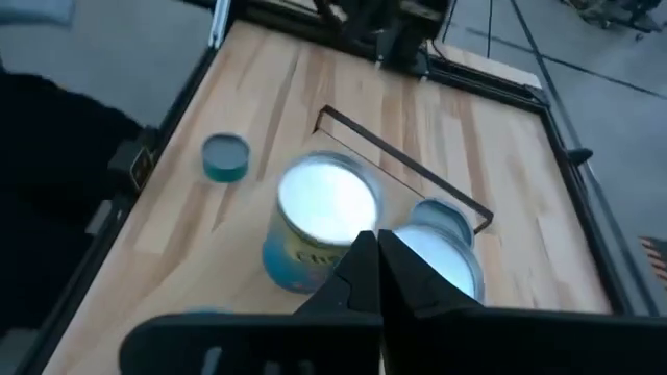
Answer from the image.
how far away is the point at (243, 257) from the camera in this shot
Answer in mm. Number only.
271
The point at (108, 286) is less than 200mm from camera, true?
no
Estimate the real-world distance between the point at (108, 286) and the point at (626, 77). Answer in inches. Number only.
182.0
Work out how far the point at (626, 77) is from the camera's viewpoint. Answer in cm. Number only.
344.5
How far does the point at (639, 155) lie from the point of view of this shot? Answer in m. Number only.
2.624
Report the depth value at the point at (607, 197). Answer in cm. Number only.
221.5
